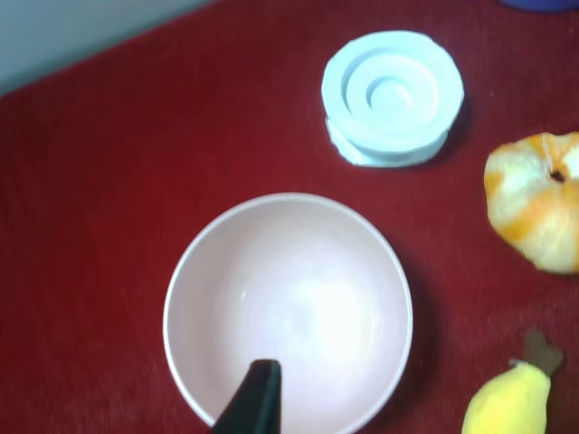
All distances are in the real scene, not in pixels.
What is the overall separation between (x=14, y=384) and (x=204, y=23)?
1.057 ft

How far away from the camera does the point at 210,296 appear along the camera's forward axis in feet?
1.189

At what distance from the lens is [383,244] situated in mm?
336

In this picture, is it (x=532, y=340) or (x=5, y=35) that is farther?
(x=5, y=35)

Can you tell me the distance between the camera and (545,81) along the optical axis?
0.447 metres

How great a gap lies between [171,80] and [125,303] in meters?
0.189

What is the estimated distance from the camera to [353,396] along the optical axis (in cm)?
34.4

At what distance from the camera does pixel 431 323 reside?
1.285ft

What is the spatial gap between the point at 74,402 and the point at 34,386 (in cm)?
3.1

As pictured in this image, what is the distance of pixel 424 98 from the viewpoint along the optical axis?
1.404 ft

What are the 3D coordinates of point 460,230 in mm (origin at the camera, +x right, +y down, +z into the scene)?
(124, 7, 412)

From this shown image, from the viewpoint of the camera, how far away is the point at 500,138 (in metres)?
0.434

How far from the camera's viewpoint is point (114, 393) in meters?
0.385

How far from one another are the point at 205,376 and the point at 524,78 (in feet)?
1.112

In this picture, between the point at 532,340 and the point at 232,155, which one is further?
the point at 232,155

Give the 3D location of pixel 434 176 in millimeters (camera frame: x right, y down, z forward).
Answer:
(109, -34, 427)

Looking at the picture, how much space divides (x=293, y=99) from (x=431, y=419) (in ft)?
0.862

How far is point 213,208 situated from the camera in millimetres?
426

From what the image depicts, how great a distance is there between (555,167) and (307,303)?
207mm

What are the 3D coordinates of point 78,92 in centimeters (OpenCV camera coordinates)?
(-18.2, -10.8, 46.6)

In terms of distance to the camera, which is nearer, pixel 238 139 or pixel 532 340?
pixel 532 340
